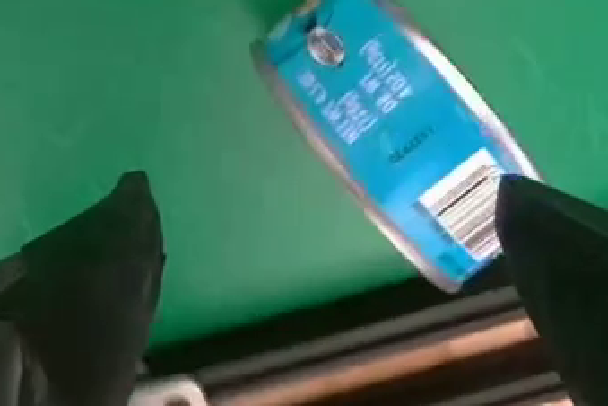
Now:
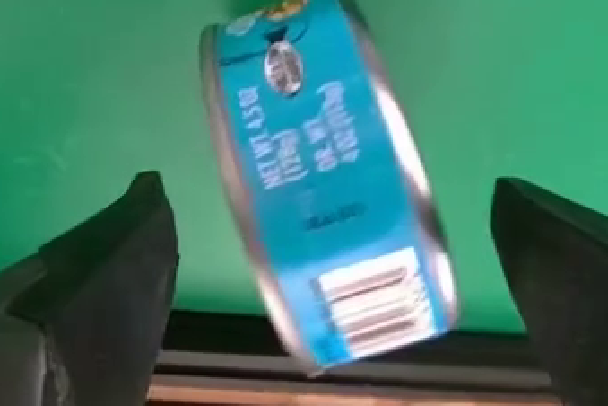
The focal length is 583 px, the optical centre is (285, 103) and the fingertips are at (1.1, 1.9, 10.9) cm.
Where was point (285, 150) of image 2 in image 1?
[352, 108]
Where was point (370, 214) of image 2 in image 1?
[439, 132]
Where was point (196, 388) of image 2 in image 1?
[363, 366]
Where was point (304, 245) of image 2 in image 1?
[395, 176]
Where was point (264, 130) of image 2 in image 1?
[330, 99]
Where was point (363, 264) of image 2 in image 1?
[450, 175]
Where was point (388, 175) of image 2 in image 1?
[441, 95]
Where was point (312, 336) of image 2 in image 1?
[435, 253]
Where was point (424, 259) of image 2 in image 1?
[497, 153]
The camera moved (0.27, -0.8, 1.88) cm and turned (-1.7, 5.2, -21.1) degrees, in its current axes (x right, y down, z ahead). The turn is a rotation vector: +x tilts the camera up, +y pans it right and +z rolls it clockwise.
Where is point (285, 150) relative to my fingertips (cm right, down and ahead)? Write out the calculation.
In image 1: (352, 108)
Lens distortion: small
With the camera's turn undone = (352, 108) rotated by (1.7, -5.2, 21.1) degrees = (297, 105)
Disparity in y = 105 − 150 = -45 px
Pixels from centre = 105 − 103 = 2 px
Depth = (focal length × move down − pixels from centre × move ahead) / disparity = (583 × (-0.8) − 2 × 1.88) / (-45) = (-466.4 − 3.76) / (-45) = -470.16 / (-45) = 10.4 cm
Right of the camera = (x − centre x) × depth / focal length = (285 − 285) × 10.4 / 583 = 0.0 cm
Down from the camera = (y − centre y) × depth / focal length = (150 − 103) × 10.4 / 583 = 0.8 cm
Offset = (right, down, depth) − fingertips = (0.0, 0.8, 10.4) − (1.1, 1.9, 10.9) = (-1.1, -1.1, -0.5) cm
Is that point where the fingertips would close? maybe
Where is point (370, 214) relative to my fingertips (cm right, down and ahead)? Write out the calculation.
In image 1: (439, 132)
Lens distortion: small
With the camera's turn undone = (439, 132) rotated by (1.7, -5.2, 21.1) degrees = (367, 158)
Disparity in y = 158 − 214 = -56 px
Pixels from centre = 158 − 103 = 55 px
Depth = (focal length × move down − pixels from centre × move ahead) / disparity = (583 × (-0.8) − 55 × 1.88) / (-56) = (-466.4 − 103.4) / (-56) = -569.8 / (-56) = 10.2 cm
Right of the camera = (x − centre x) × depth / focal length = (370 − 285) × 10.2 / 583 = 1.5 cm
Down from the camera = (y − centre y) × depth / focal length = (214 − 103) × 10.2 / 583 = 1.9 cm
Offset = (right, down, depth) − fingertips = (1.5, 1.9, 10.2) − (1.1, 1.9, 10.9) = (0.4, 0.0, -0.7) cm
Is that point where the fingertips would close? yes
